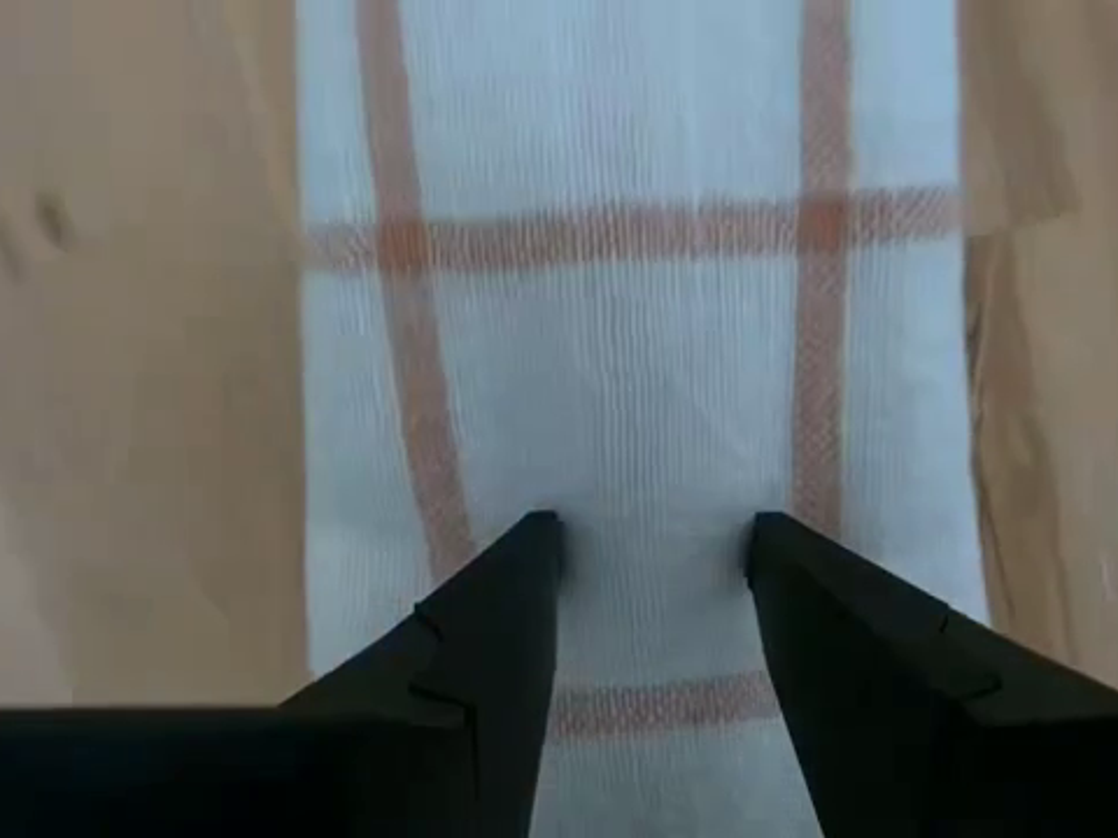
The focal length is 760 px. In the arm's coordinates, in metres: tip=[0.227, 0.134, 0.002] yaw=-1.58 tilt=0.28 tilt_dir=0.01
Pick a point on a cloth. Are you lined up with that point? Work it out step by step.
Cloth: pixel (641, 443)
Going straight down, the gripper lands at: (656, 536)
Error right in the image ≈ -0.003 m
Error up in the image ≈ 0.015 m
Image right, in the arm's axes = (cos(yaw), sin(yaw)) = (cos(-1.58), sin(-1.58)) = (-0.009, -1.000)
Image up, in the arm's axes = (-sin(yaw), cos(yaw)) = (1.000, -0.009)
Move = error right * image right + error up * image up = -0.003 * (-0.009, -1.000) + 0.015 * (1.000, -0.009) = (0.015, 0.003) m
Goal = tip + move = (0.227, 0.134) + (0.015, 0.003) = (0.242, 0.137) m
Length of the move = sqrt(0.015^2 + 0.003^2) = 0.015 m
Lined up (within 0.02 m)? 0.015 < 0.02, so yes
